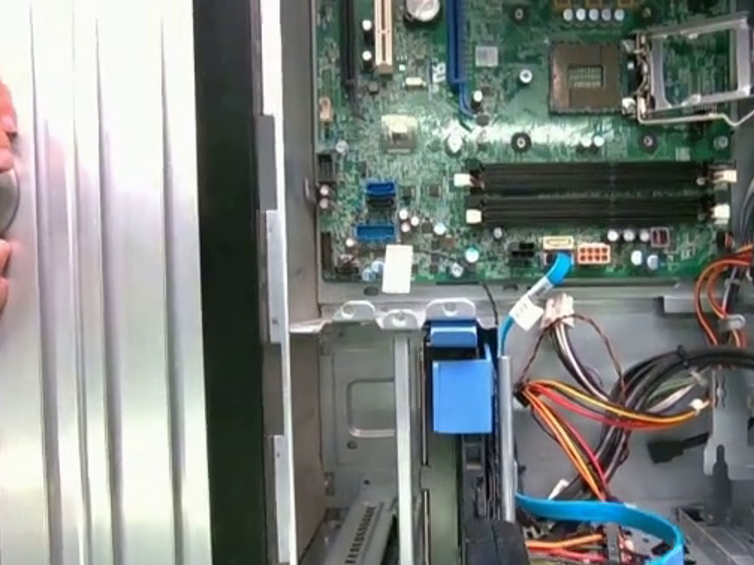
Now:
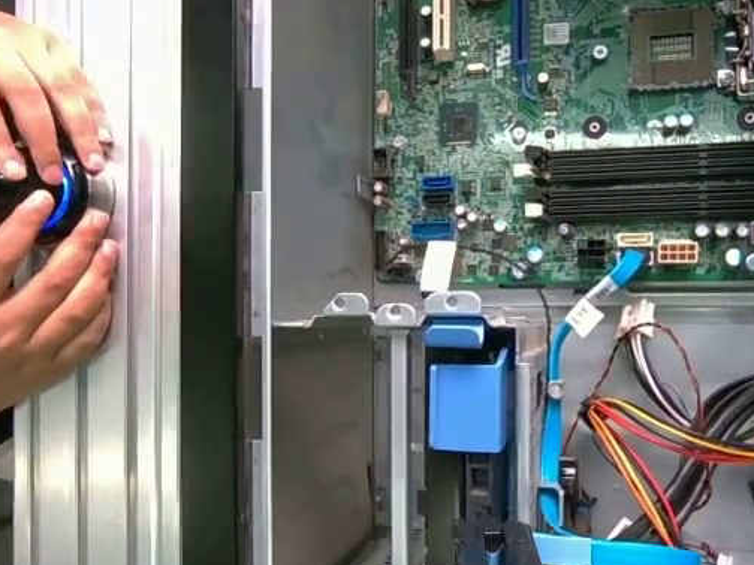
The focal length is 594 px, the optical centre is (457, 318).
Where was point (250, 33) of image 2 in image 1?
[260, 63]
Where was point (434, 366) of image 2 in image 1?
[436, 364]
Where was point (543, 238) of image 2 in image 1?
[478, 240]
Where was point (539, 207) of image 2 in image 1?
[478, 213]
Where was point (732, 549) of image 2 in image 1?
[633, 498]
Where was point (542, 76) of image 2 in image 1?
[477, 95]
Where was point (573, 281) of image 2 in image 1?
[504, 279]
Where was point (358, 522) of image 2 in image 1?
[317, 506]
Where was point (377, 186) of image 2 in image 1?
[323, 189]
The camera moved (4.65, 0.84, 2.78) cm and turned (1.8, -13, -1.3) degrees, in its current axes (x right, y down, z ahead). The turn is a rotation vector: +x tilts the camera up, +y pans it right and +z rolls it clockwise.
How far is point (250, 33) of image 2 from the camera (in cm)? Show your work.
Same point in image 1: (260, 63)
Lens distortion: small
Without the rotation = (260, 63) rotated by (-1.8, 13, 1.3) degrees = (408, 93)
Shift in x = 408 − 250 = 158 px
Pixels from centre = 408 − 457 = -49 px
Depth = (focal length × move right − pixels from centre × move ahead) / shift = (594 × 4.65 − (-49) × 2.78) / 158 = (2762.1 − (-136.22)) / 158 = 2898.32 / 158 = 18.3 cm
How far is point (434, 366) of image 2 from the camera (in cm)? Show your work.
Same point in image 1: (436, 364)
Lens distortion: small
Without the rotation = (436, 364) rotated by (-1.8, 13, 1.3) degrees = (571, 385)
Shift in x = 571 − 434 = 137 px
Pixels from centre = 571 − 457 = 114 px
Depth = (focal length × move right − pixels from centre × move ahead) / shift = (594 × 4.65 − 114 × 2.78) / 137 = (2762.1 − 316.92) / 137 = 2445.18 / 137 = 17.8 cm
